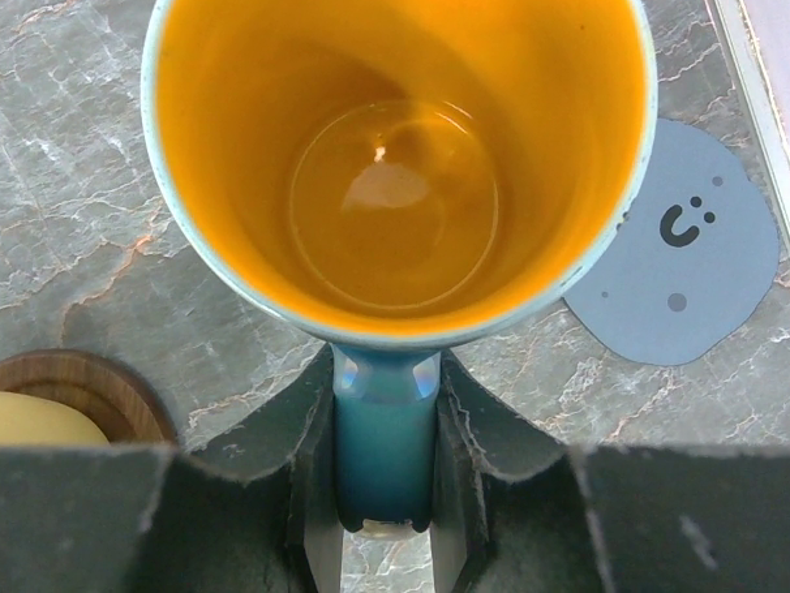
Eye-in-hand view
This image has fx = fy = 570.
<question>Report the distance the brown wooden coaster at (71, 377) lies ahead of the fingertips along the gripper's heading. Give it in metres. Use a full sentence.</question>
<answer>In the pointing direction, the distance still to close between the jaws and the brown wooden coaster at (71, 377) is 0.017 metres.</answer>
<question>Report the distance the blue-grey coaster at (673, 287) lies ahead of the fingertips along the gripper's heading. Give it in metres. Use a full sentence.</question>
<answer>In the pointing direction, the distance still to close between the jaws and the blue-grey coaster at (673, 287) is 0.047 metres.</answer>
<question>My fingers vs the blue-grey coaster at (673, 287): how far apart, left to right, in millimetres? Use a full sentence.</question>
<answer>The left-right offset of the blue-grey coaster at (673, 287) with respect to the end effector is 105 millimetres right.</answer>
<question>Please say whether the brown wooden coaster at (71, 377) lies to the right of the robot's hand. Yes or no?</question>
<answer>no</answer>
